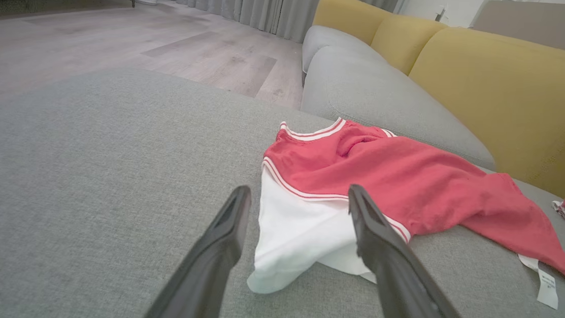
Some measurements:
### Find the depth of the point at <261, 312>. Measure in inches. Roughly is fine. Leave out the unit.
6

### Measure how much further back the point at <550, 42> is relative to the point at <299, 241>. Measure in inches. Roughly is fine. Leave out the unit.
31

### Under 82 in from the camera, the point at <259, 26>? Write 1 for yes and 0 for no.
0

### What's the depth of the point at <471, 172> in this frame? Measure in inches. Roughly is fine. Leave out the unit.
14

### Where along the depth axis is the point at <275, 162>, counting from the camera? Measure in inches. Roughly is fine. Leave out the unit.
9

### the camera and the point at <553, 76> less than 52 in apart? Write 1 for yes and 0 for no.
1

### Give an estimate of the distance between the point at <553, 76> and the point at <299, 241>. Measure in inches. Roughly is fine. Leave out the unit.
37

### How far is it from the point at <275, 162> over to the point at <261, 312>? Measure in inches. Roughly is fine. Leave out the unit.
5

